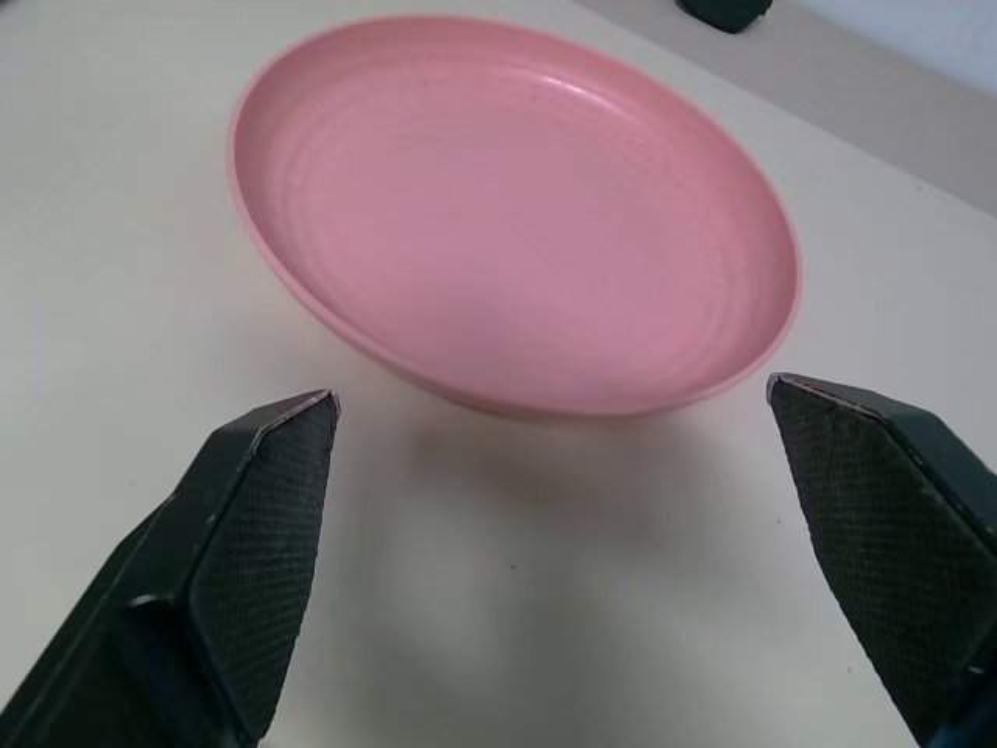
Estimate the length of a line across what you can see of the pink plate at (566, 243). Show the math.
Physical size ≈ 18.7 cm
Edges: (242, 104), (783, 336)
Size in the image = √((783 − 242)² + (336 − 104)²) = 589 px
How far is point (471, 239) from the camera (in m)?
0.215
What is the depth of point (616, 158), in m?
0.265
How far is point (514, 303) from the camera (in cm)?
20.1
